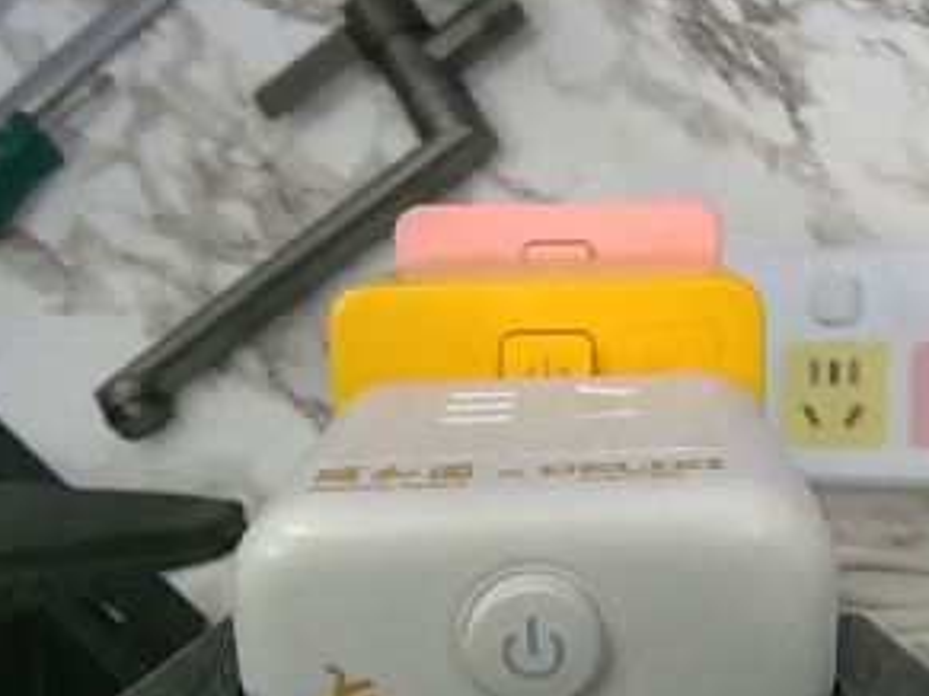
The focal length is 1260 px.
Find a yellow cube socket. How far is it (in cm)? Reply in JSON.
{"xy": [582, 324], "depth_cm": 16.4}
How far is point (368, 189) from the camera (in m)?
0.483
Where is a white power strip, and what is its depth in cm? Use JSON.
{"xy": [908, 371], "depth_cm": 40.1}
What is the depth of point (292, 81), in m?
0.513
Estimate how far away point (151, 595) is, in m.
0.507
